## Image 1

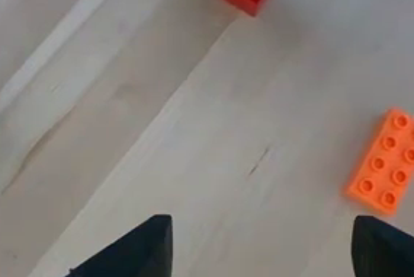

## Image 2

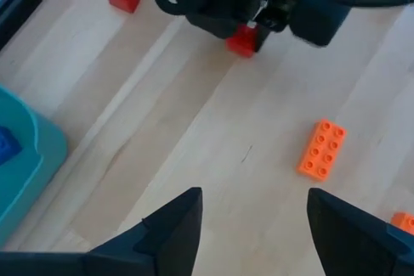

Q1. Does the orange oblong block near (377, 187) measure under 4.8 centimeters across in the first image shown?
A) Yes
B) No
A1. A

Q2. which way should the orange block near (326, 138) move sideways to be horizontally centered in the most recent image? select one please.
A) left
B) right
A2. A

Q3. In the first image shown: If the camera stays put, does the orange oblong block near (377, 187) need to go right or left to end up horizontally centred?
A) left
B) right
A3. A

